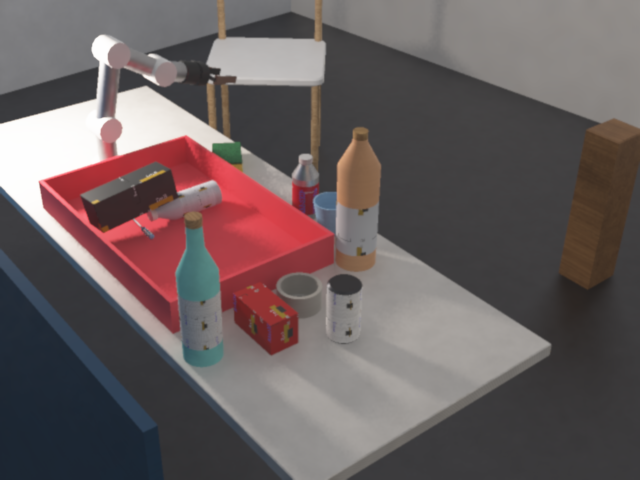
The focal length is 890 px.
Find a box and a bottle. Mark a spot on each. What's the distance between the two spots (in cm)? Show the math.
Box: pixel (129, 196), depth ≈ 194.2 cm
Bottle: pixel (189, 202), depth ≈ 204.4 cm
Gap in the image plane ≈ 11.6 cm
Depth gap = 204.4 - 194.2 = 10.2 cm
Total distance = sqrt(gap in the image plane^2 + depth gap^2) = sqrt(11.6^2 + 10.2^2) = 15.4 cm
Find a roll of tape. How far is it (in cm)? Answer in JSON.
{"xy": [301, 287], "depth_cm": 181.9}
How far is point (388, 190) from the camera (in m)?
3.443
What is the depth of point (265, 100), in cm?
414.9
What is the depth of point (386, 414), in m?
1.534
